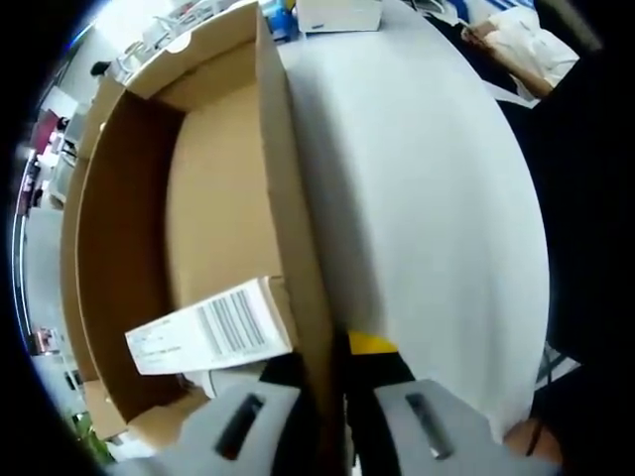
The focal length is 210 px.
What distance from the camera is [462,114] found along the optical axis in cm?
13.3

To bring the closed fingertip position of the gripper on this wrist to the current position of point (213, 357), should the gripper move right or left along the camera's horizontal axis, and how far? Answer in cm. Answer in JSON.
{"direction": "left", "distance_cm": 4.3}

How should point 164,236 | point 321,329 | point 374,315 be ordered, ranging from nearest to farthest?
point 321,329 < point 374,315 < point 164,236

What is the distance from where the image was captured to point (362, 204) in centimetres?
13.3

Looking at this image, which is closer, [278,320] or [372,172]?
[278,320]

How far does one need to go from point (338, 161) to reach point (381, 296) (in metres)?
0.095

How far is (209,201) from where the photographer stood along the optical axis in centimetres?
14.5

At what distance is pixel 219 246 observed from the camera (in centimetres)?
13.9

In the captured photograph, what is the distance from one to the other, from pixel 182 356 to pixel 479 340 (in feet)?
0.602

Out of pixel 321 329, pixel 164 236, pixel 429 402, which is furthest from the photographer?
pixel 164 236

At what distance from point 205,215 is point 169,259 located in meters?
0.056

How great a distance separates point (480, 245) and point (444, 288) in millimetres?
42

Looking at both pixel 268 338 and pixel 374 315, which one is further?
pixel 374 315

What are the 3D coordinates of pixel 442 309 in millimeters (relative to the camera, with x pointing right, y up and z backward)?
(75, -45, -119)

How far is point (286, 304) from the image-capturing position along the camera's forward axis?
72mm

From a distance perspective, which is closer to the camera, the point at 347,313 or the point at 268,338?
the point at 268,338

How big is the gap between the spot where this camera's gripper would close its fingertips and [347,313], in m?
0.016

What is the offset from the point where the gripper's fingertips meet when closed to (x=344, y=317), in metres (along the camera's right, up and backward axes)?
(0.013, 0.002, -0.002)

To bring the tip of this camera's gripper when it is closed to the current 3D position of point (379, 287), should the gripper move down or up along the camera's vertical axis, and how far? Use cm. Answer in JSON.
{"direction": "up", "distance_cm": 2.2}

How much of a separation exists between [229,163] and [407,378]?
17.9 cm

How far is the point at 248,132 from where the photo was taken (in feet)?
0.496

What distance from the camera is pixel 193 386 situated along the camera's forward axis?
11.1cm

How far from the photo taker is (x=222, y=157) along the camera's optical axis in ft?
0.491

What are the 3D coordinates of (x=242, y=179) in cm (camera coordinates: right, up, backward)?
(-6.4, 4.6, -14.4)

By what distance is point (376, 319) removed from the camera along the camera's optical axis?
123 millimetres

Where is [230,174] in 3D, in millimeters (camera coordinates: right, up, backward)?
(-76, 53, -146)

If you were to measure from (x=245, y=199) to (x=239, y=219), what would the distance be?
0.59 inches
